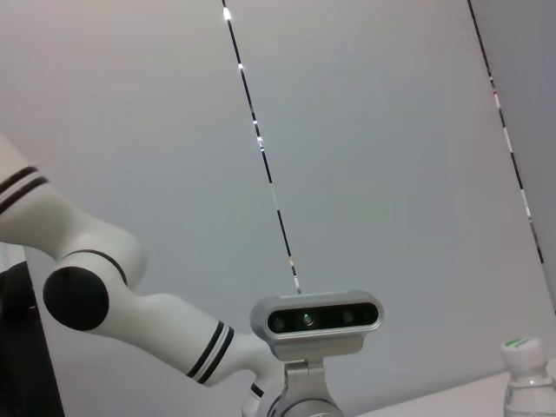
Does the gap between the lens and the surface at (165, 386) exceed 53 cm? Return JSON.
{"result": true}
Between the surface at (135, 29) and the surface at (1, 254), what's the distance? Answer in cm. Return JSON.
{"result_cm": 97.0}
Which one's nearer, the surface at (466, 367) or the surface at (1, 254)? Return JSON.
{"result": "surface at (466, 367)"}
